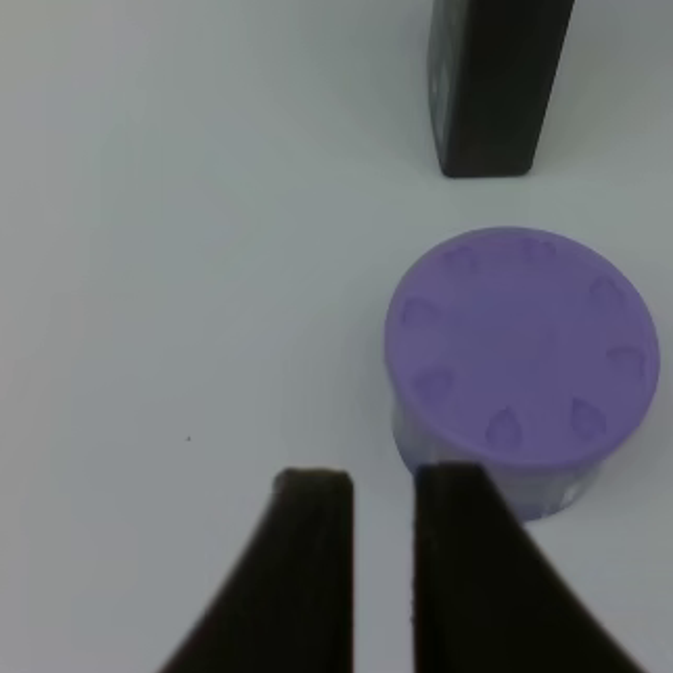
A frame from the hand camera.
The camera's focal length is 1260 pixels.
Would swinging the camera right bring the purple-lidded tub near (x=521, y=347) closer to the middle of the image?
[A] yes
[B] no
A
Which way should the purple-lidded tub near (x=521, y=347) slide to get closer to the centre of the photo, left or right?
[A] left
[B] right
A
